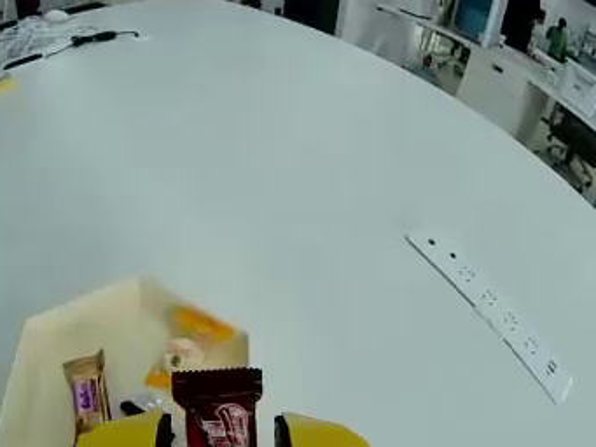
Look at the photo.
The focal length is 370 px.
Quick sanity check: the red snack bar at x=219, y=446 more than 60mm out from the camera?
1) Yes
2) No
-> 1)
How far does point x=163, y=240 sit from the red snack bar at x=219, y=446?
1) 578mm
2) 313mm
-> 2)
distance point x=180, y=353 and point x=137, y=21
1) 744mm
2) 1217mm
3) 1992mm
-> 2)
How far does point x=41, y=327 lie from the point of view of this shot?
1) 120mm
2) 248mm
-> 2)
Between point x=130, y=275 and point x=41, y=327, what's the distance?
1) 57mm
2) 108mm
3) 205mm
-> 2)
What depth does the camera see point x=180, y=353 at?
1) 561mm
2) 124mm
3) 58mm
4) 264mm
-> 4)
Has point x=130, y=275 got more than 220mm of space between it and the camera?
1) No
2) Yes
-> 2)
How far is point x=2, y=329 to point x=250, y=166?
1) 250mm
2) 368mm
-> 2)
